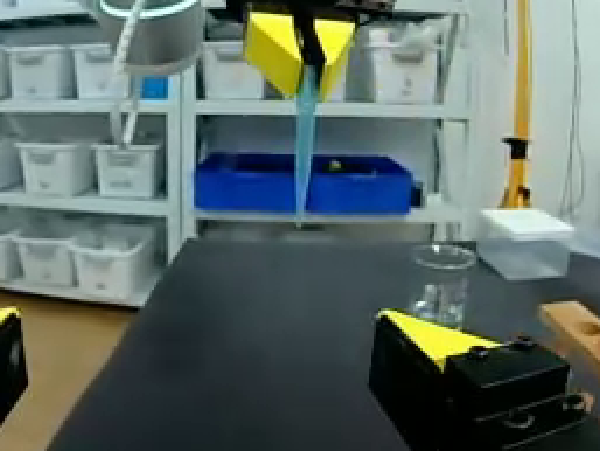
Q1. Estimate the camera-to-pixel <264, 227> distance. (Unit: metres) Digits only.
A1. 2.25

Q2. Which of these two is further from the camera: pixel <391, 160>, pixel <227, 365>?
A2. pixel <391, 160>

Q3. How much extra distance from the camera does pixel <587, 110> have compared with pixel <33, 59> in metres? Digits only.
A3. 0.59

